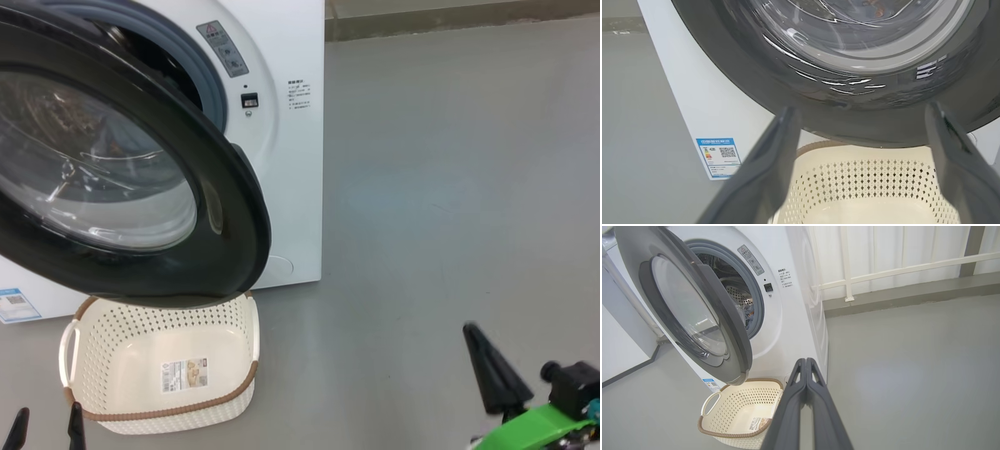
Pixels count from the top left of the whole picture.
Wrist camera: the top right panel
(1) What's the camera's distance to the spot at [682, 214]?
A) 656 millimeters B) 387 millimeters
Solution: A
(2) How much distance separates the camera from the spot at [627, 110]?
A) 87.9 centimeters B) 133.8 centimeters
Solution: A
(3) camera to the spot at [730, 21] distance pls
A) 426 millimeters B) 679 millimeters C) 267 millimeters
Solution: A
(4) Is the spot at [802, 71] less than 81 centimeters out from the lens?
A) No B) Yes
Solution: B
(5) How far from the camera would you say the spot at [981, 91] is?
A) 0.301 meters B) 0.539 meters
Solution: A
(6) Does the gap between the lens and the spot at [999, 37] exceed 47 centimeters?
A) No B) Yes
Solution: A
